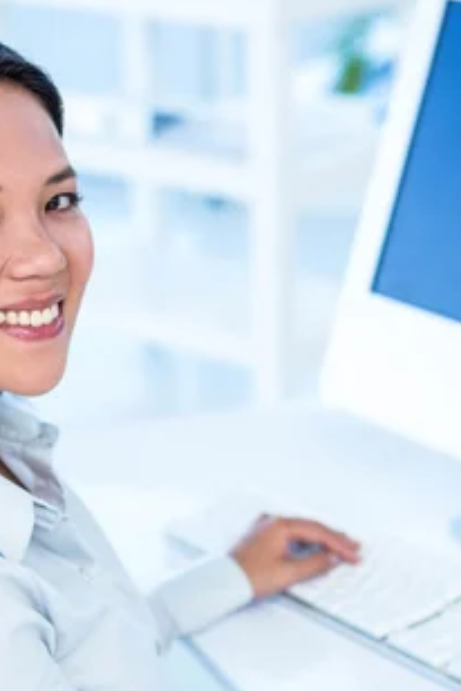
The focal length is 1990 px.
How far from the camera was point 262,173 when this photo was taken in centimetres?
341

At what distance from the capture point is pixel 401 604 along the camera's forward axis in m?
1.67

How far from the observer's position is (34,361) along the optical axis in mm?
1430

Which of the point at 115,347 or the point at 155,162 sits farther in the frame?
the point at 115,347

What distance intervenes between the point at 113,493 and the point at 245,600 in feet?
1.07

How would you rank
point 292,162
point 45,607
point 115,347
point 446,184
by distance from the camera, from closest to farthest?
1. point 45,607
2. point 446,184
3. point 292,162
4. point 115,347

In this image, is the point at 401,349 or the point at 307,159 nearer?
the point at 401,349

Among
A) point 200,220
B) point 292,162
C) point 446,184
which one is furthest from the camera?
point 200,220

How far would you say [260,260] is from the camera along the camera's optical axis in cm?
346

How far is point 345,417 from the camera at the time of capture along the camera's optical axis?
7.25ft

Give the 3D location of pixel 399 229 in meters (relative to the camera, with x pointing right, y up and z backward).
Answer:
(0.16, 0.11, -1.88)

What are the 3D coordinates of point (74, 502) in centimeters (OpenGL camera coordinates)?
(-13, -13, -167)

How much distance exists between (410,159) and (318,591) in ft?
1.38

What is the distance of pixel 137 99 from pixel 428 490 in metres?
1.89

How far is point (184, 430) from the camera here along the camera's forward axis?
220 cm

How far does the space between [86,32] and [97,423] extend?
237 cm

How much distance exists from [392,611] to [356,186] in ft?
6.44

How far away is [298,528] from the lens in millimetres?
1803

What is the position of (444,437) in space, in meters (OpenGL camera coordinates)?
(0.20, -0.08, -1.83)

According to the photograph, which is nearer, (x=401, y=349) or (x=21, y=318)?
(x=21, y=318)

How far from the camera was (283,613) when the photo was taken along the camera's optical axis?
5.71 feet

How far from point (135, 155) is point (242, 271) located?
17.2 inches

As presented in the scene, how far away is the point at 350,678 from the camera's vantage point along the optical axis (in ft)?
5.24
